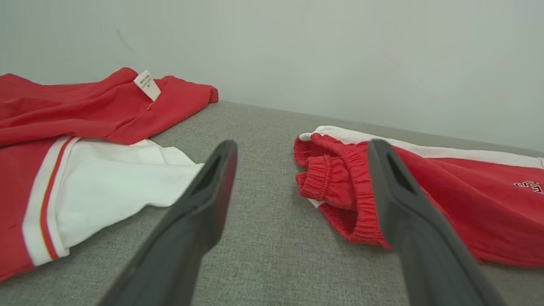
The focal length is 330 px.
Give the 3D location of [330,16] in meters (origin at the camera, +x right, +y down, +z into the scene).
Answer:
(0.098, -0.231, 0.530)

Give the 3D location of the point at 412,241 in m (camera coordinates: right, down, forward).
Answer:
(0.031, 0.020, 0.073)

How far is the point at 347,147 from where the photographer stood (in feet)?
0.86

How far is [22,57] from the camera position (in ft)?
2.03

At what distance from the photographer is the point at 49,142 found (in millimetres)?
276

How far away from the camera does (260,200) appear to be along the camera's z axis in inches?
10.72

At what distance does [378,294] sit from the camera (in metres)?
0.21

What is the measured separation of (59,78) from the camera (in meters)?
0.63

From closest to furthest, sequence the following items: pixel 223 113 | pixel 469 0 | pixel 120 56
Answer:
1. pixel 223 113
2. pixel 469 0
3. pixel 120 56

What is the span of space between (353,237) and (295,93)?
418mm

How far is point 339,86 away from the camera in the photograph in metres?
0.59

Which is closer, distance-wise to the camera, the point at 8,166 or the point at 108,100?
the point at 8,166

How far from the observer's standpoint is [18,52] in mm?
616

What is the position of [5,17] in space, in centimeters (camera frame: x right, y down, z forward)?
(-48.2, -24.4, 58.7)

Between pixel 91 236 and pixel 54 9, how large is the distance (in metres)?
0.53

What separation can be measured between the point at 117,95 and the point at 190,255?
0.34 meters

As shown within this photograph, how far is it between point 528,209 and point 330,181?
15.6 centimetres

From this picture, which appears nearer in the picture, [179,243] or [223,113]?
[179,243]

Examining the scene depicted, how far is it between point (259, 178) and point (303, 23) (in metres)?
0.35

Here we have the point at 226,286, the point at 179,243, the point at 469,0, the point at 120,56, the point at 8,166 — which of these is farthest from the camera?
the point at 120,56

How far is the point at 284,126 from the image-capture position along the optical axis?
0.40 meters

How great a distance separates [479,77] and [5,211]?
0.66 metres

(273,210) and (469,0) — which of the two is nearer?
(273,210)
